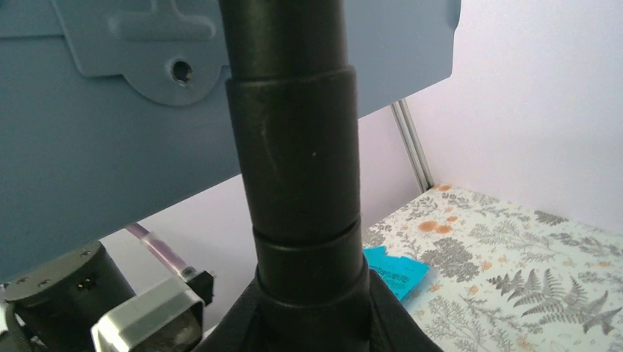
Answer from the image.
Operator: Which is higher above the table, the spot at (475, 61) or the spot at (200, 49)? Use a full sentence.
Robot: The one that's higher is the spot at (200, 49).
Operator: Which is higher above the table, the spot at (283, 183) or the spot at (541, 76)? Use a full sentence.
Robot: Of the spot at (283, 183) and the spot at (541, 76), the spot at (283, 183) is higher.
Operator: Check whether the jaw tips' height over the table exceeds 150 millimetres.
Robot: Yes
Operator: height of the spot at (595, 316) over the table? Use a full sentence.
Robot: Measured up from the table, the spot at (595, 316) is at 0 millimetres.
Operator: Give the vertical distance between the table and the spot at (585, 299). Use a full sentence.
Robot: Relative to the table, the height of the spot at (585, 299) is 0 millimetres.
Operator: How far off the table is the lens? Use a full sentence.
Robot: The camera is 429 millimetres above the table.
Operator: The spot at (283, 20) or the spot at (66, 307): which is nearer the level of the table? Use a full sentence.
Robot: The one that's lower is the spot at (66, 307).
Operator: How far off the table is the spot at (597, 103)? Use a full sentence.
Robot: Relative to the table, the height of the spot at (597, 103) is 220 millimetres.
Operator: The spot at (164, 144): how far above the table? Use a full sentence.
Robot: Measured up from the table, the spot at (164, 144) is at 426 millimetres.
